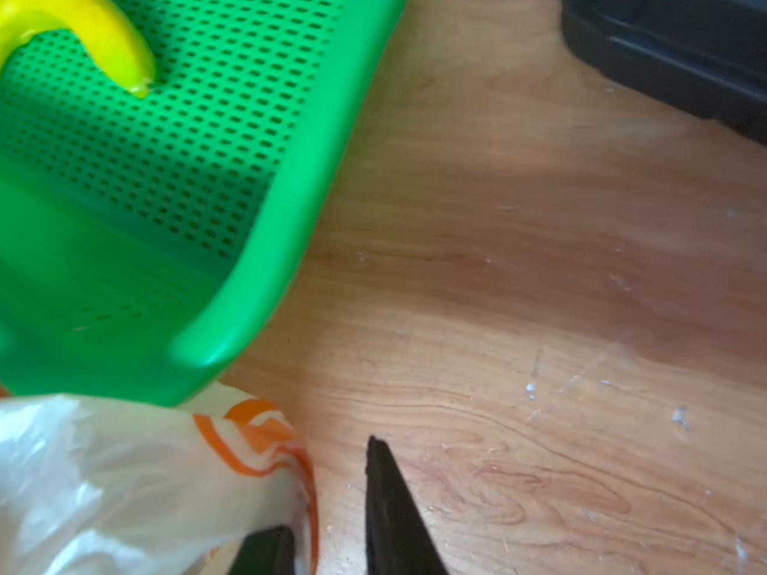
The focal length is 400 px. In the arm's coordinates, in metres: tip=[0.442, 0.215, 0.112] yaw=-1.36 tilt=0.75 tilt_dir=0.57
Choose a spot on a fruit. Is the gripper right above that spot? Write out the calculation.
Fruit: pixel (41, 0)
Going straight down, the gripper lands at: (394, 401)
Error right in the picture ≈ -0.194 m
Error up in the picture ≈ 0.208 m
Picture right, in the arm's axes = (cos(yaw), sin(yaw)) = (cos(-1.36), sin(-1.36)) = (0.209, -0.978)
Picture up, in the arm's axes = (-sin(yaw), cos(yaw)) = (0.978, 0.209)
Move = error right * picture right + error up * picture up = -0.194 * (0.209, -0.978) + 0.208 * (0.978, 0.209) = (0.163, 0.233) m
Goal = tip + move = (0.442, 0.215) + (0.163, 0.233) = (0.605, 0.448) m
Distance to move = sqrt(0.163^2 + 0.233^2) = 0.284 m
Lined up (within 0.02 m)? 0.284 >= 0.02, so no
